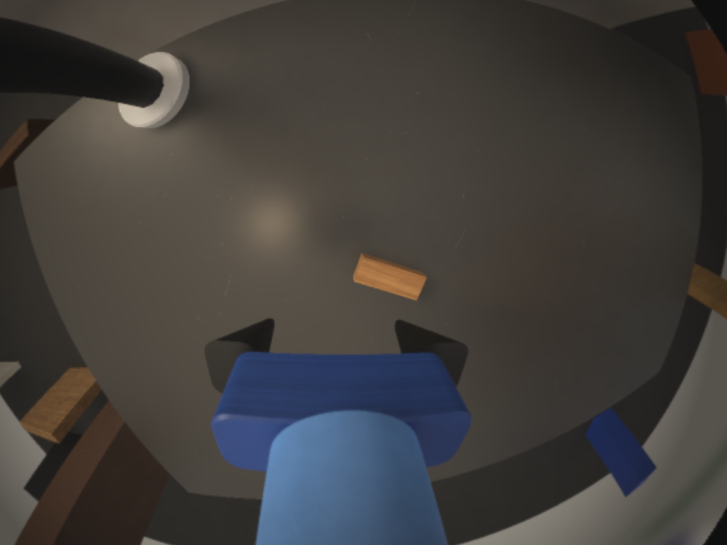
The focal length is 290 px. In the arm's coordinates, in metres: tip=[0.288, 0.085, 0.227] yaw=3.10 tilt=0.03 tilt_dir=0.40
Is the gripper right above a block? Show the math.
Block: at (389, 276)
Going straight down, the gripper lands at: (333, 263)
Offset right in the image ≈ 0.059 m
Offset up in the image ≈ -0.007 m
Image right, in the arm's axes = (cos(yaw), sin(yaw)) = (cos(3.10), sin(3.10)) = (-0.999, 0.042)
Image up, in the arm's axes = (-sin(yaw), cos(yaw)) = (-0.042, -0.999)
Move = offset right × image right + offset up × image up = 0.059 × (-0.999, 0.042) + (-0.007) × (-0.042, -0.999) = (-0.059, 0.009) m
New position = tip + move = (0.288, 0.085) + (-0.059, 0.009) = (0.229, 0.094) m
Length of the move = √((-0.059)² + 0.009²) = 0.060 m
Lined up (within 0.02 m)? 0.060 ≥ 0.02, so no
